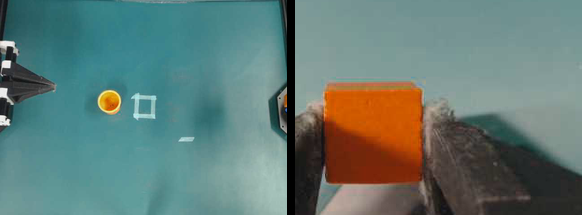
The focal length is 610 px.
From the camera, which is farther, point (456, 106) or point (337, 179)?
point (456, 106)

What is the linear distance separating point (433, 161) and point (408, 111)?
14 mm

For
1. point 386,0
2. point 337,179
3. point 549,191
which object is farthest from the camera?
point 386,0

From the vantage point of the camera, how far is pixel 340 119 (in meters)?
0.140

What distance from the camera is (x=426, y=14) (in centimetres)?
35.4

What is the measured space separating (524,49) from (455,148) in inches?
9.69

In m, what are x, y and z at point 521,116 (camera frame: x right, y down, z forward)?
(0.048, 0.005, 0.362)

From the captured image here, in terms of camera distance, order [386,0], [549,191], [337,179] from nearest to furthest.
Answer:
1. [549,191]
2. [337,179]
3. [386,0]

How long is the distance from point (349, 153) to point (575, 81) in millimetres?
242

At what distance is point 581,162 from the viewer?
1.200ft

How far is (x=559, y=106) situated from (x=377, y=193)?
0.117 meters

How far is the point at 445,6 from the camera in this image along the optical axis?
35.3 centimetres

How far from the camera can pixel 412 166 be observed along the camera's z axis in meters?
0.143

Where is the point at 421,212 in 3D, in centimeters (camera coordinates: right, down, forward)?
(-1.0, 6.0, 35.0)

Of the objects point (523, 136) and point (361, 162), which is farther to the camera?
point (523, 136)

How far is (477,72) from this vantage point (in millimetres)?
358

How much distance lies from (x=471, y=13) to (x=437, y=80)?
4.3 centimetres

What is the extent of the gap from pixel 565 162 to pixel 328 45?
156 millimetres

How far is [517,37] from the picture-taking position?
35.6 centimetres

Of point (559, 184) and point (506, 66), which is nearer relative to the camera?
point (559, 184)

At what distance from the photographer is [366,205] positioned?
0.350m

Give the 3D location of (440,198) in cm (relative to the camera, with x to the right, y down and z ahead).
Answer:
(0.0, 2.0, 13.4)

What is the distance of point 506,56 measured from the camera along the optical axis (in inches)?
14.08
